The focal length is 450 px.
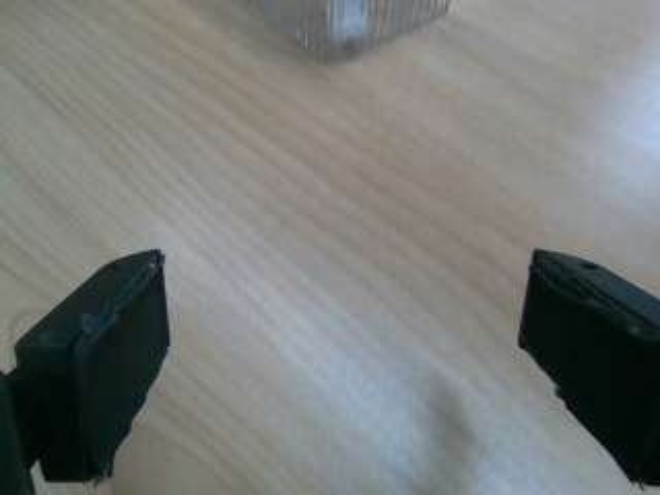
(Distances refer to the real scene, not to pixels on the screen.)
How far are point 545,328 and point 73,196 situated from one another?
16.6 cm

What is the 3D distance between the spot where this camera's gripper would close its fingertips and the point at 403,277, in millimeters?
45

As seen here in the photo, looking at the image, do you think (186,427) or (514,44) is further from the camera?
(514,44)

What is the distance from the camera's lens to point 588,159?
0.18 meters

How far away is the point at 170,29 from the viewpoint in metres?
0.23

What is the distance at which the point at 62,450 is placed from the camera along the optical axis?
0.203 ft

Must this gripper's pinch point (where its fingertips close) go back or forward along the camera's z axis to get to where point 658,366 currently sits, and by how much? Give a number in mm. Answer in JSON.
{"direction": "back", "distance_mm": 47}

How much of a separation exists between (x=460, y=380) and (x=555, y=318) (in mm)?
53

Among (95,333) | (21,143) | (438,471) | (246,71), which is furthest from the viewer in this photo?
(246,71)

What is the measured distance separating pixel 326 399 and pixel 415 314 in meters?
0.04

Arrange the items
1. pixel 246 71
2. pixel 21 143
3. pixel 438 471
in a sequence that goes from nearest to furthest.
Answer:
pixel 438 471 → pixel 21 143 → pixel 246 71

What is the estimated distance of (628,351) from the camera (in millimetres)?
71

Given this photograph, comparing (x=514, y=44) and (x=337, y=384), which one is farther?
(x=514, y=44)

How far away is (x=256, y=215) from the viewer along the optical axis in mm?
165

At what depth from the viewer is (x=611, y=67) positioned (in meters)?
0.22

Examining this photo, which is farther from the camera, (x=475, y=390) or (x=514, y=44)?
(x=514, y=44)

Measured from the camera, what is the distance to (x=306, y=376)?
5.25 inches

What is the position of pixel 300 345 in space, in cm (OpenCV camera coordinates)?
(-0.9, 3.0, 13.8)

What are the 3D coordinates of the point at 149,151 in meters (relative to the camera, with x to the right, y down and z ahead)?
(-0.075, -0.040, 0.182)

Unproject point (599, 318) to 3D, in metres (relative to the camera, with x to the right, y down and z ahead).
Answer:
(0.044, 0.012, 0.076)

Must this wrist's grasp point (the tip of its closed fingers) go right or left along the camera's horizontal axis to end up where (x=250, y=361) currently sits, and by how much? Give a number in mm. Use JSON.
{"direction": "left", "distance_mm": 27}

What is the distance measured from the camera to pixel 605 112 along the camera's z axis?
200 mm

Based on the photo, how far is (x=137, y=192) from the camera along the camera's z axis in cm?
17.0

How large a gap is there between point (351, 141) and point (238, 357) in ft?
0.33

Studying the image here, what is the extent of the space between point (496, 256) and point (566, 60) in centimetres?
12.5

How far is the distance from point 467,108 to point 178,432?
17.0 centimetres

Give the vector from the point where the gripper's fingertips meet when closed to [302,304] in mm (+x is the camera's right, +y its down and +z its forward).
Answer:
(-12, 12, 33)
